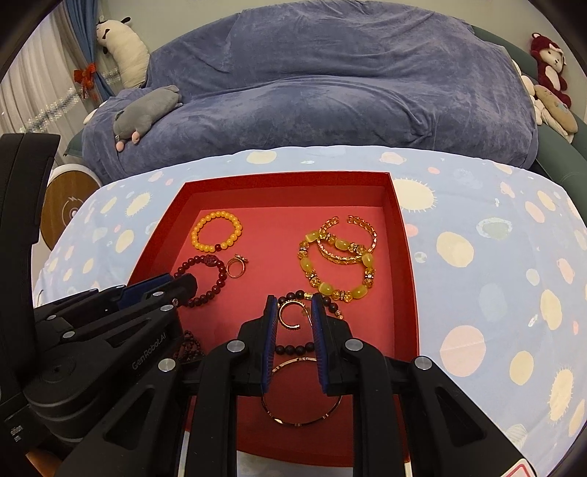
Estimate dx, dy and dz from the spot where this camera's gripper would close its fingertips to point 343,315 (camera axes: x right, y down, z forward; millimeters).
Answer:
(39, 20, 49)

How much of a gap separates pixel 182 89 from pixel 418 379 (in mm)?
1559

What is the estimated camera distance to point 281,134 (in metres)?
0.70

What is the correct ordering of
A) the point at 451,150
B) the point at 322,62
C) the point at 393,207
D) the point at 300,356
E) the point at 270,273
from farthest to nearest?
the point at 322,62 → the point at 451,150 → the point at 270,273 → the point at 393,207 → the point at 300,356

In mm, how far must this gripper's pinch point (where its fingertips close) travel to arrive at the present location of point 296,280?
77

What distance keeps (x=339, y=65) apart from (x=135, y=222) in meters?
1.03

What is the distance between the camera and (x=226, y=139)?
733mm

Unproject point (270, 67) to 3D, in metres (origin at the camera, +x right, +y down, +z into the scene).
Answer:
(-0.115, -0.870, 0.847)

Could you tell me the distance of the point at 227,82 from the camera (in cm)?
94.7

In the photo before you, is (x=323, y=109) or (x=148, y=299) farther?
(x=323, y=109)

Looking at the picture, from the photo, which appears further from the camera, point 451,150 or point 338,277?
point 451,150

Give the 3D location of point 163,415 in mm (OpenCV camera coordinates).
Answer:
(-36, 46, 41)

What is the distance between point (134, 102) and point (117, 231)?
96.0cm

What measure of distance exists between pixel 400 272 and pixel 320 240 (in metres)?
0.09

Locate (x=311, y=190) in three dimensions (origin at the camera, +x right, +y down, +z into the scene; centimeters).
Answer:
(1.8, -6.1, 24.0)

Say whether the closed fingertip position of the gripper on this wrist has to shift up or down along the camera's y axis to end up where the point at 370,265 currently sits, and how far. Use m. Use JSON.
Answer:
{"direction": "up", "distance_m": 0.020}

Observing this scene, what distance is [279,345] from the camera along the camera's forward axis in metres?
0.17

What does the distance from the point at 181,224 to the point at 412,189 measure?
0.29m

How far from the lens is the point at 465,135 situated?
22.32 inches

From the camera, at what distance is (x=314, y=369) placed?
155 millimetres

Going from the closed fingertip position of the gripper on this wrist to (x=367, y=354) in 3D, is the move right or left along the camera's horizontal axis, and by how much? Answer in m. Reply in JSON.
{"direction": "right", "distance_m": 0.024}

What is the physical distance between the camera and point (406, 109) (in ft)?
1.95

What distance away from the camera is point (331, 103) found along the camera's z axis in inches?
25.10

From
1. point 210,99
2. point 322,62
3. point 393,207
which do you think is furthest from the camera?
point 210,99

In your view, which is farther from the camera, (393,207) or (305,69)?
(305,69)

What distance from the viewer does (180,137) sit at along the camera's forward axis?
29.37 inches

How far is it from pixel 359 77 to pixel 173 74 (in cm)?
111.9
